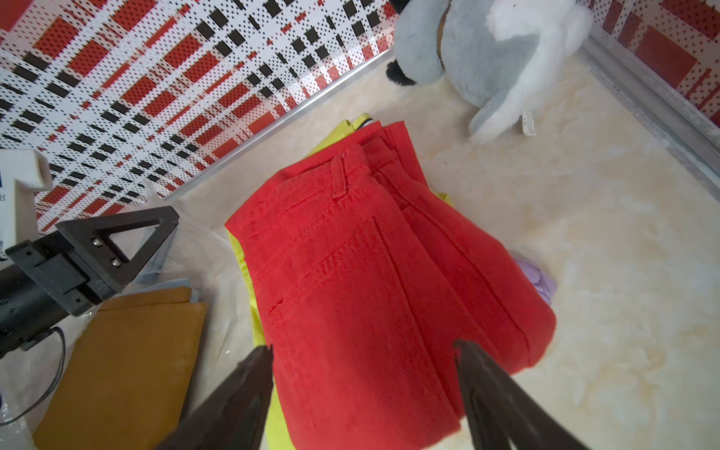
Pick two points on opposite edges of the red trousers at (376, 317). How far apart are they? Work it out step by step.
Real span ≈ 25.2 cm
Edge pixels: (272, 177), (458, 426)
Span in pixels = sqrt((458 - 272)^2 + (426 - 177)^2) = 311 px
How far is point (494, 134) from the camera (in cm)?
26.9
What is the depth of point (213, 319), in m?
0.430
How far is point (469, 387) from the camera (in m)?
0.084
